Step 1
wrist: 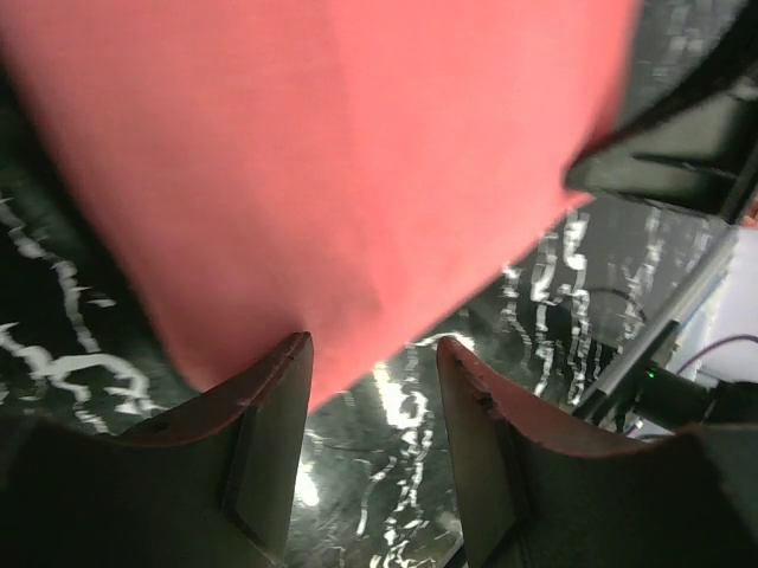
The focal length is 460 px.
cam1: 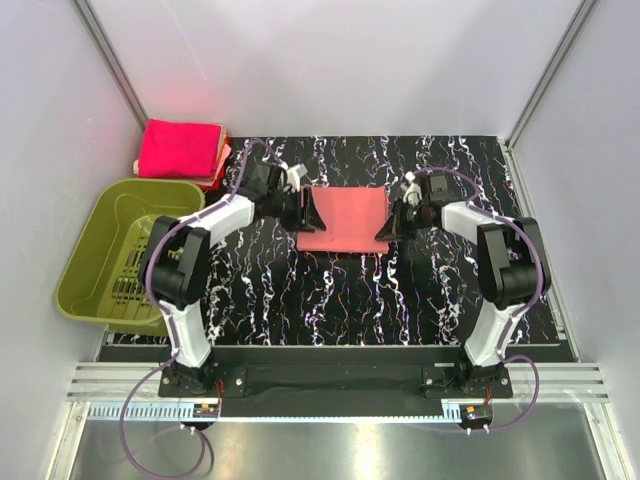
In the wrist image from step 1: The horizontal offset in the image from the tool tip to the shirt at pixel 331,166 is 0.013 meters to the left.
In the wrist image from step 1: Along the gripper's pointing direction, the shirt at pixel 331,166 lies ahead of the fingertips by 0.036 meters.
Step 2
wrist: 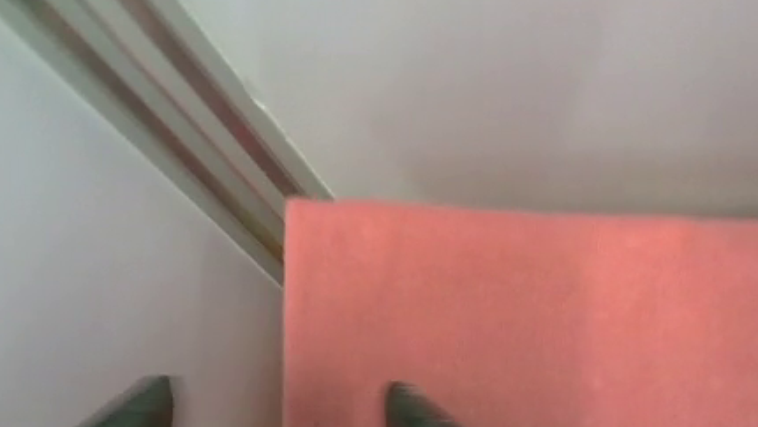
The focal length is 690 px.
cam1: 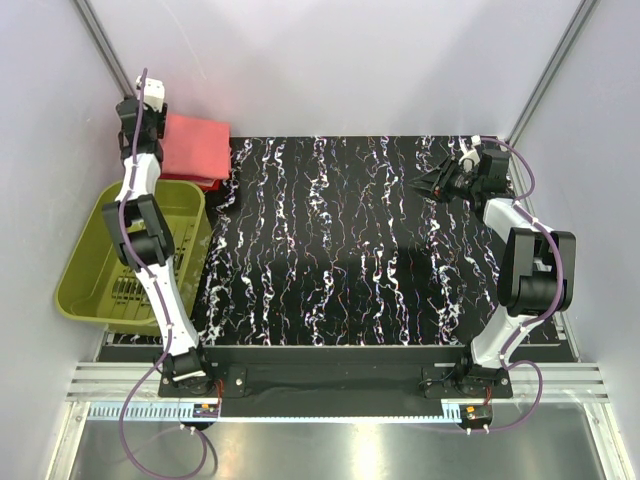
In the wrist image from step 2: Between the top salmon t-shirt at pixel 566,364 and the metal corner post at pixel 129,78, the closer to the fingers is the top salmon t-shirt.
